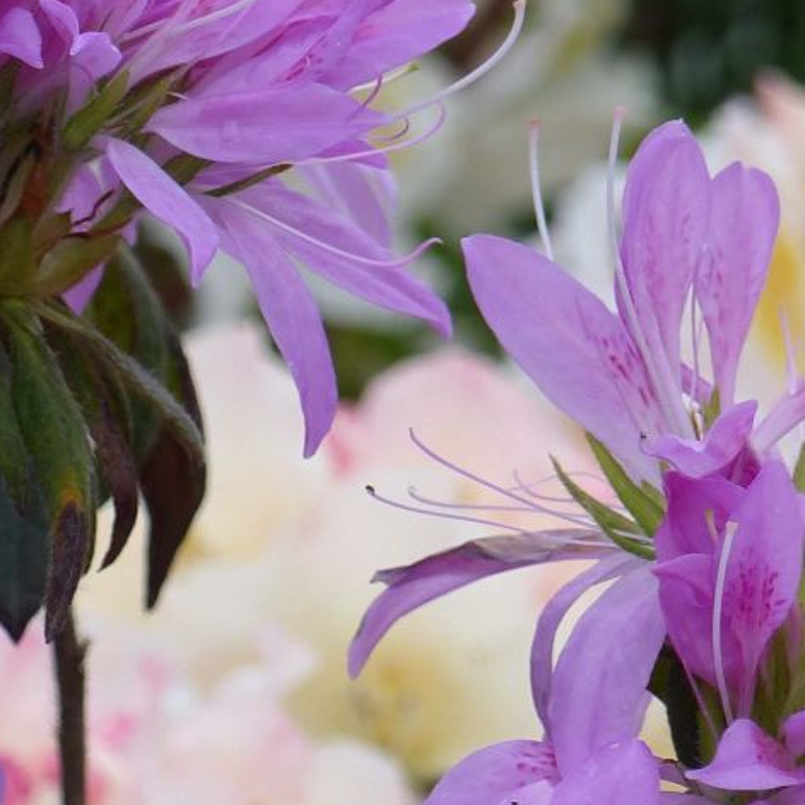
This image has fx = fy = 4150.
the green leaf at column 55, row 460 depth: 415 mm.
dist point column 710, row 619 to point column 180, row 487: 86 mm.
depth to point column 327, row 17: 418 mm.
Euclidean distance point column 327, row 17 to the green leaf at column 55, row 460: 52 mm.
